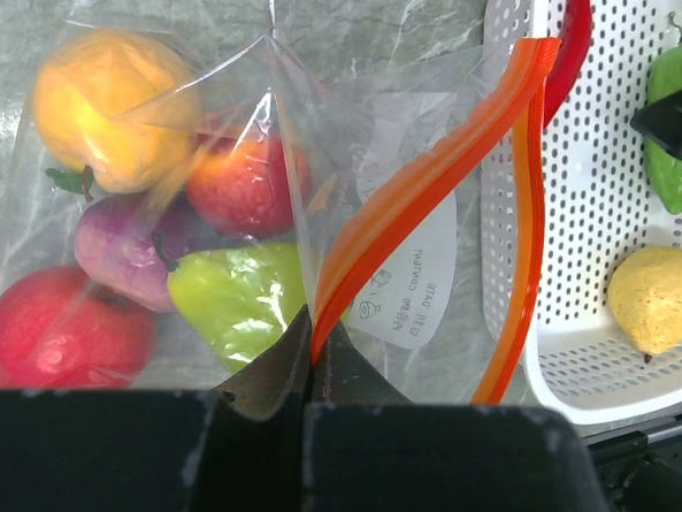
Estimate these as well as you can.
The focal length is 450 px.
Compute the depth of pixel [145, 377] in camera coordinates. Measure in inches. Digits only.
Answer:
11.7
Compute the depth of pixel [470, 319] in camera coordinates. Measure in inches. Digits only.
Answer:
14.6
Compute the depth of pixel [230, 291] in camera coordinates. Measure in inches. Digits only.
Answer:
8.4
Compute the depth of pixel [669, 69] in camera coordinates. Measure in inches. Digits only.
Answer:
13.9
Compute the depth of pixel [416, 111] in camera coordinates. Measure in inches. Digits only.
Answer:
12.8
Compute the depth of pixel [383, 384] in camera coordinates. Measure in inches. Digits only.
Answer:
3.3
